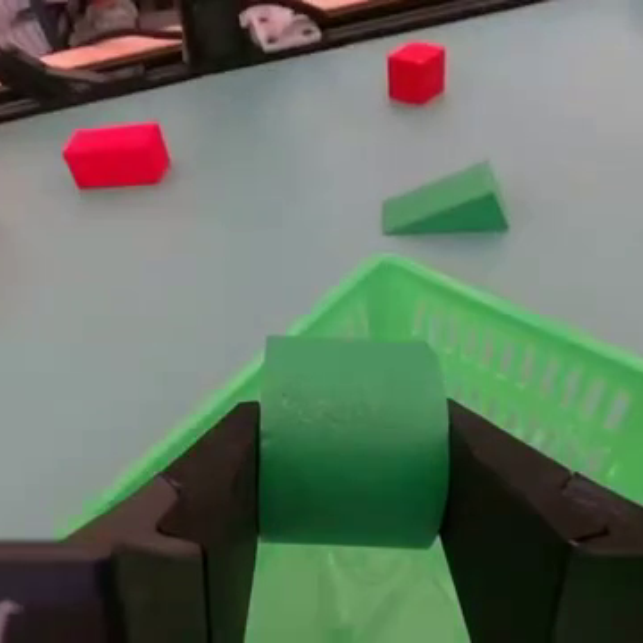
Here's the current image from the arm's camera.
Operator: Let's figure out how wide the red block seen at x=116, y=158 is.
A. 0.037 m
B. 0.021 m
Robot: A. 0.037 m
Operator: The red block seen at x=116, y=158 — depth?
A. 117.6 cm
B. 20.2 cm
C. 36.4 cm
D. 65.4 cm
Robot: C. 36.4 cm
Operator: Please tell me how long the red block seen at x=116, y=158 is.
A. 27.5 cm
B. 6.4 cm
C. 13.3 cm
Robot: B. 6.4 cm
